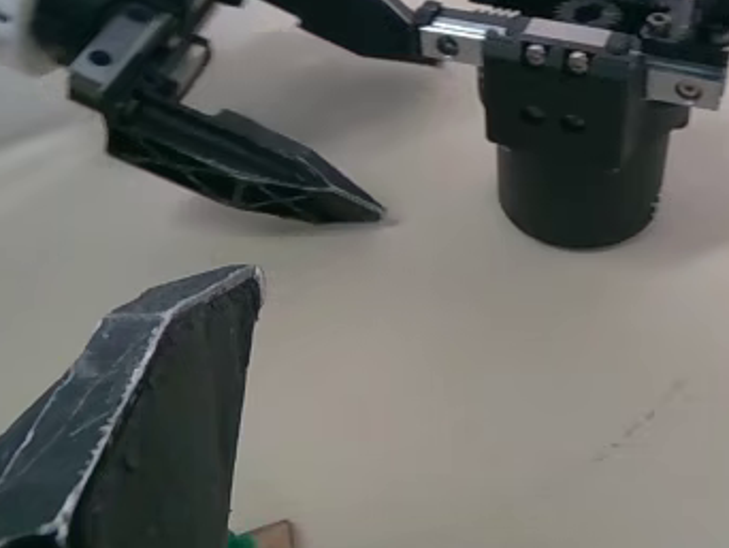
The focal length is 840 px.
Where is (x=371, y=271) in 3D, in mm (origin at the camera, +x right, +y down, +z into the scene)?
(3, -1, 219)

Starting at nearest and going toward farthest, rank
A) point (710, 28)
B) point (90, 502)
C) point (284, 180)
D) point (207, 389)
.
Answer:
point (90, 502)
point (207, 389)
point (710, 28)
point (284, 180)

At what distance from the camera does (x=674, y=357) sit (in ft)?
0.61

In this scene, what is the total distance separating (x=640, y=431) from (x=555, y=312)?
0.04 metres

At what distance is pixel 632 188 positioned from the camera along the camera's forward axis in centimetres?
20.2

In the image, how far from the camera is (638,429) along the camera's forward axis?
0.579 feet

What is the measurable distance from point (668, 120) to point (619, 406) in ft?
0.23

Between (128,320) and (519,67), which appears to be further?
(519,67)

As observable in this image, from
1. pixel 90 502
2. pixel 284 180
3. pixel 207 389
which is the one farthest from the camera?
pixel 284 180

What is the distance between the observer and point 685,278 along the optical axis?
20.2cm

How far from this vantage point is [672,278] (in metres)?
0.20

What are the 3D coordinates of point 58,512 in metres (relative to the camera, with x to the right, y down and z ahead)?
(-0.021, 0.016, 0.063)

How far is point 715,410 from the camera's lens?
0.18 m

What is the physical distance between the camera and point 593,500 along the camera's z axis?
16.7 cm

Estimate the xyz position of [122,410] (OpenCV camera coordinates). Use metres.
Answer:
(-0.018, 0.010, 0.070)

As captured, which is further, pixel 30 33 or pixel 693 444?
pixel 30 33

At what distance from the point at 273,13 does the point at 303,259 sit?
0.12 metres

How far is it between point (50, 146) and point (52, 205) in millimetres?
29

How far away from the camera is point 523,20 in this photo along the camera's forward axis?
0.19 m

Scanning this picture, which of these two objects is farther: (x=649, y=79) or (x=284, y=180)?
(x=284, y=180)

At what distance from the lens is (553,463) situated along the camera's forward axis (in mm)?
174

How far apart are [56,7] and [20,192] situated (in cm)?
6.3

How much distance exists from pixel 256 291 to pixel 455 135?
0.15 m
